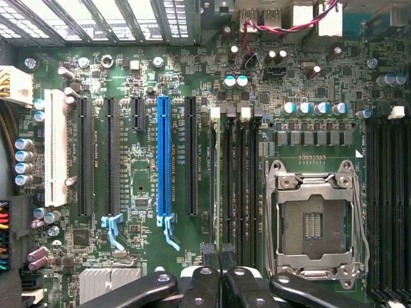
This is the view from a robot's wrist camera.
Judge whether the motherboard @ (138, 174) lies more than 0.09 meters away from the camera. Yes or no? Yes
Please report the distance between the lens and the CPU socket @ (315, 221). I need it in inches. Roughly 7.8 inches
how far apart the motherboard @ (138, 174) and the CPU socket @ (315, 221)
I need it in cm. Roughly 14.4 centimeters
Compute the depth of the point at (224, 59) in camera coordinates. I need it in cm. Roughly 20.0 centimeters
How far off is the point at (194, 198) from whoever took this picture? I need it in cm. Roughly 19.3 centimeters
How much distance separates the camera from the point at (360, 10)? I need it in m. Roughly 0.183 meters
